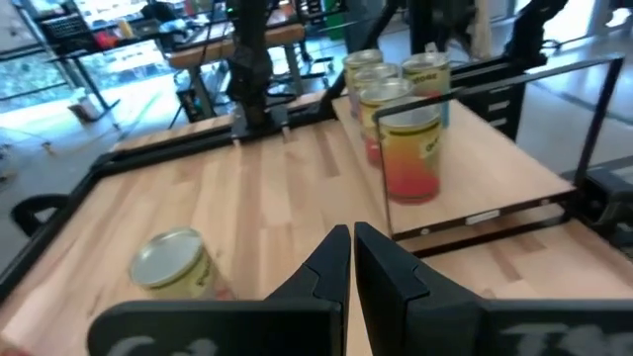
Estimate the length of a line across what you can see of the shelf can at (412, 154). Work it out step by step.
Actual size: about 5.6 cm
Edges: (383, 157), (438, 152)
Size in pixels = sqrt((438 - 383)^2 + (157 - 152)^2) = 55 px
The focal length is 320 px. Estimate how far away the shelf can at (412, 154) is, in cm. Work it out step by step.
Distance from the camera = focal length * actual size / size in pixels = 320 * 5.6 / 55 = 32.6 cm
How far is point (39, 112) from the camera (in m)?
3.922
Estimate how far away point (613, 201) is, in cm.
30.6
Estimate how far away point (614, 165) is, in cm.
155.8
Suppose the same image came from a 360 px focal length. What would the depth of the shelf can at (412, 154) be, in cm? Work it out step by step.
Distance from the camera = focal length * actual size / size in pixels = 360 * 5.6 / 55 = 36.7 cm
